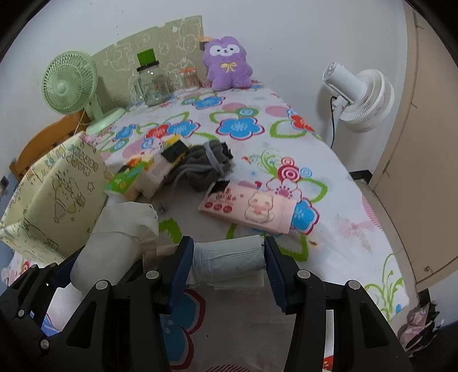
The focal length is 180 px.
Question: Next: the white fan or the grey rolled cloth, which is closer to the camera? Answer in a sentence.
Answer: The nearer one is the grey rolled cloth.

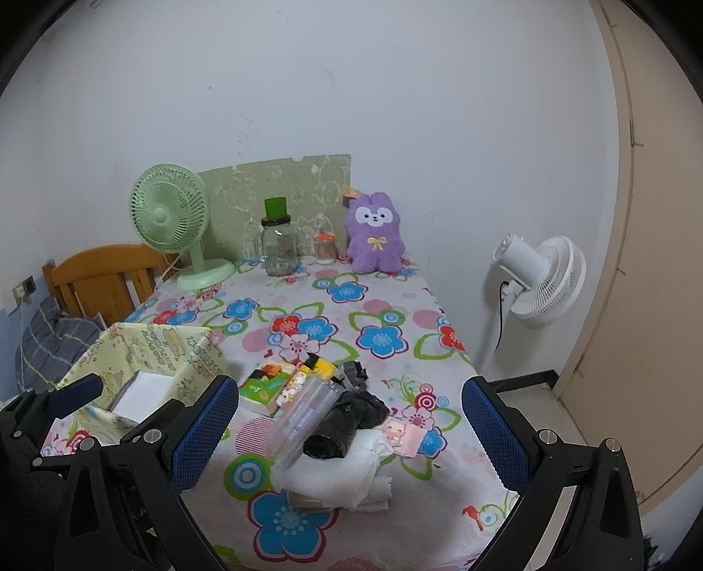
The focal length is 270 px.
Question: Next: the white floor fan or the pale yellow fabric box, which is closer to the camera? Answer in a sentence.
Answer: The nearer one is the pale yellow fabric box.

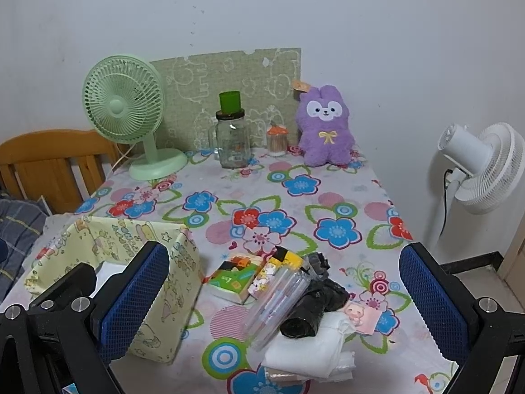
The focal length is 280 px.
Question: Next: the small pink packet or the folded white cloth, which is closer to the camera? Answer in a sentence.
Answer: The nearer one is the folded white cloth.

